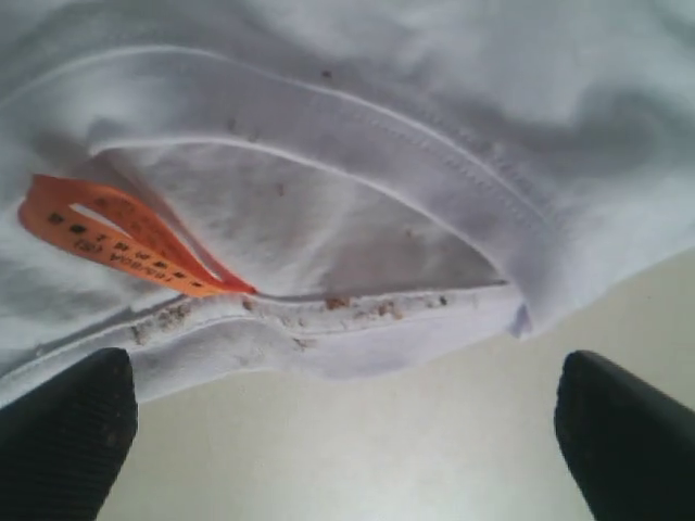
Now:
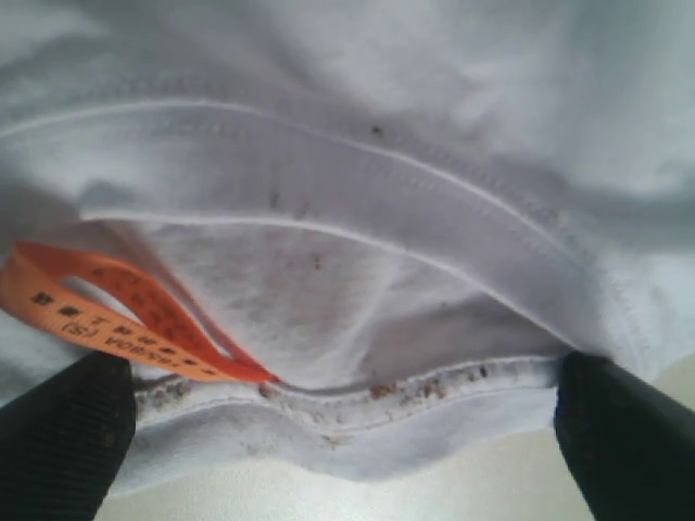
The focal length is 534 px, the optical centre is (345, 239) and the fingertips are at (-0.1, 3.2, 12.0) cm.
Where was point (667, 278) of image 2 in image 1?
[596, 203]
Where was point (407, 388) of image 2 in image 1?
[361, 304]
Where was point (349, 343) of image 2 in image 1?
[308, 258]
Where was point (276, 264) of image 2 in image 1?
[247, 191]
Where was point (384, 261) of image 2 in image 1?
[339, 189]
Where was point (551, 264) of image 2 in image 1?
[487, 192]
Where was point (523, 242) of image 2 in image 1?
[461, 171]
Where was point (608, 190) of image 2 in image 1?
[535, 120]
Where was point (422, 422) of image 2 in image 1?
[381, 336]
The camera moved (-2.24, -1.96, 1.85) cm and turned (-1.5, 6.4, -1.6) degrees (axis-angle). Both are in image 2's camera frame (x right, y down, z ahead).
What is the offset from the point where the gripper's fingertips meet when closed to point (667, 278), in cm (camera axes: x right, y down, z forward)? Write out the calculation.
Same point in image 1: (596, 203)
Lens distortion: small
Without the rotation = (596, 203) rotated by (1.5, -6.4, 1.6) degrees = (528, 197)
Shift in x = 528 - 667 = -139 px
Pixels from centre = 528 - 345 = 183 px
Depth = (focal length * move right - pixels from centre * move ahead) / shift = (534 * (-2.24) - 183 * 1.85) / (-139) = (-1196.16 - 338.55) / (-139) = -1534.71 / (-139) = 11.0 cm
Right of the camera = (x - centre x) * depth / focal length = (667 - 345) * 11.0 / 534 = 6.6 cm
Down from the camera = (y - centre y) * depth / focal length = (278 - 239) * 11.0 / 534 = 0.8 cm
From the fingertips = (right, down, depth) - fingertips = (6.6, 0.8, 11.0) - (-0.1, 3.2, 12.0) = (6.7, -2.4, -1.0) cm
If I closed now, would that point be between the fingertips? no
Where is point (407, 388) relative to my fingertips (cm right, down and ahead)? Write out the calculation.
Same point in image 1: (361, 304)
Lens distortion: small
Without the rotation = (361, 304) rotated by (1.5, -6.4, 1.6) degrees = (300, 290)
Shift in x = 300 - 407 = -107 px
Pixels from centre = 300 - 345 = -45 px
Depth = (focal length * move right - pixels from centre * move ahead) / shift = (534 * (-2.24) - (-45) * 1.85) / (-107) = (-1196.16 - (-83.25)) / (-107) = -1112.91 / (-107) = 10.4 cm
Right of the camera = (x - centre x) * depth / focal length = (407 - 345) * 10.4 / 534 = 1.2 cm
Down from the camera = (y - centre y) * depth / focal length = (388 - 239) * 10.4 / 534 = 2.9 cm
From the fingertips = (right, down, depth) - fingertips = (1.2, 2.9, 10.4) - (-0.1, 3.2, 12.0) = (1.3, -0.3, -1.6) cm
If I closed now, would that point be between the fingertips? yes
